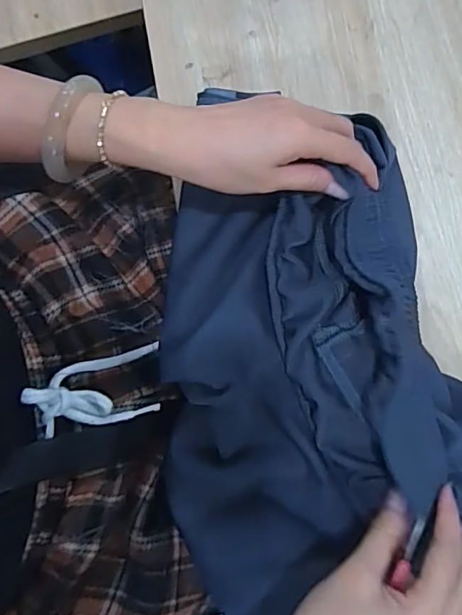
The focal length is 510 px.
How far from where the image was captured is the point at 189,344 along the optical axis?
1.251 feet

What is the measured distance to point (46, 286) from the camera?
39.2cm

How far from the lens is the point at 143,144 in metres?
0.304

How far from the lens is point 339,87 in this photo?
400 millimetres

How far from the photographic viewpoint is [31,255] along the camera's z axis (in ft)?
1.313

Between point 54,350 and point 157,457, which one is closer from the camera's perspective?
point 54,350

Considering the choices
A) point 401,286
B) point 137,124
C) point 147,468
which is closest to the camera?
point 137,124

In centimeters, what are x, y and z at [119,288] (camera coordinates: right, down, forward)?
(-8.4, -2.0, 41.9)

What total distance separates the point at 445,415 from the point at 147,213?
280 millimetres

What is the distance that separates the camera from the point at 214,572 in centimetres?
41.1

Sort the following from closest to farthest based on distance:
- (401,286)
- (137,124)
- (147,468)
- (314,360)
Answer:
(137,124)
(401,286)
(314,360)
(147,468)

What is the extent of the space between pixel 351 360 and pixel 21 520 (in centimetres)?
23.0

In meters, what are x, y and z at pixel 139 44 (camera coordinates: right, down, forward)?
(-0.091, -0.261, 0.477)

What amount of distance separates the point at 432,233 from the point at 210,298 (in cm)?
18.4

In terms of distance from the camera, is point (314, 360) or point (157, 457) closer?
point (314, 360)

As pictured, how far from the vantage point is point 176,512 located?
0.411 m

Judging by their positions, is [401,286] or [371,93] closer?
[401,286]

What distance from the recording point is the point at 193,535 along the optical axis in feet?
1.348

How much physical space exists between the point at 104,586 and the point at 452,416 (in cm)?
28.0

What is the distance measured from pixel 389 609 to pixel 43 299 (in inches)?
11.45

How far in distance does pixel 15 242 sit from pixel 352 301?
25.3 cm

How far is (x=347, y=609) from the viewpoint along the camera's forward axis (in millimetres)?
314

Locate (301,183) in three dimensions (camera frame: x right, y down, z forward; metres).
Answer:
(0.048, -0.085, 0.331)
